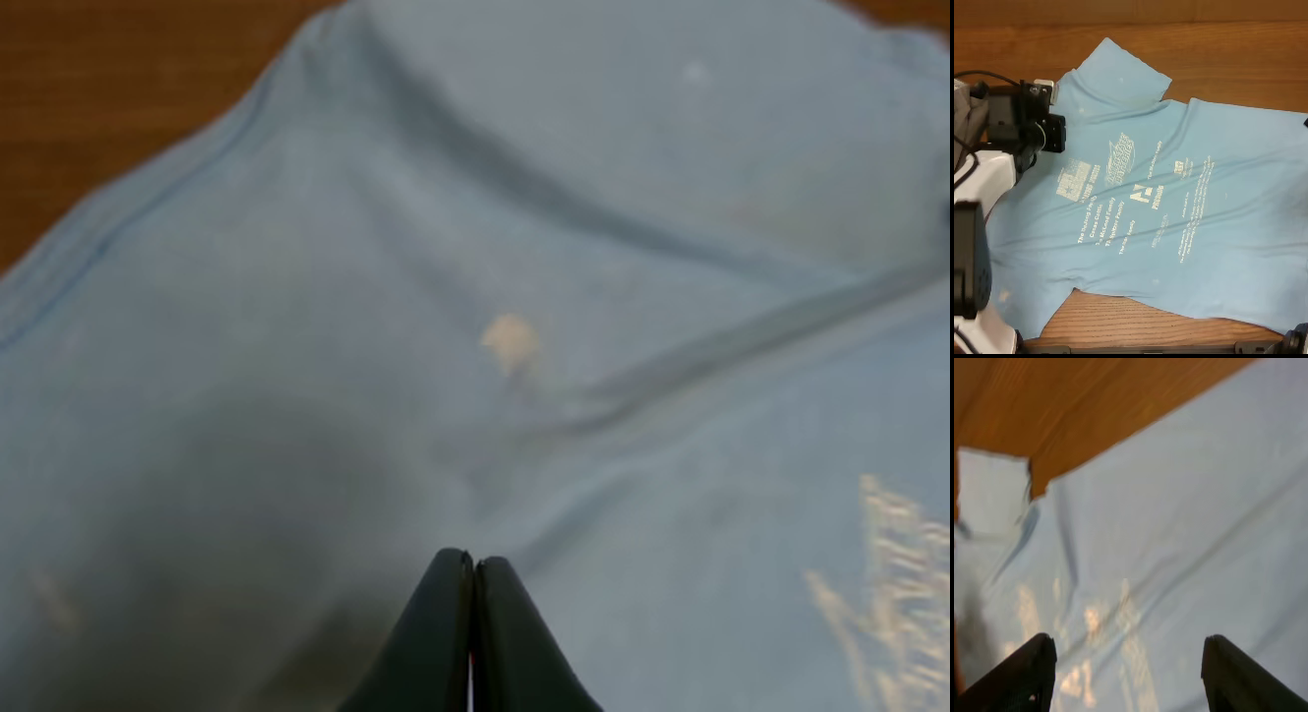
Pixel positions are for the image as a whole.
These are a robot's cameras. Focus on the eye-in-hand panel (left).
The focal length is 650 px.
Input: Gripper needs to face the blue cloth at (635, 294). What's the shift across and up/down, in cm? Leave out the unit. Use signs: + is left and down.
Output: [-4.8, -0.3]
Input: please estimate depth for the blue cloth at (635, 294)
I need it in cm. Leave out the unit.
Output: 19.3
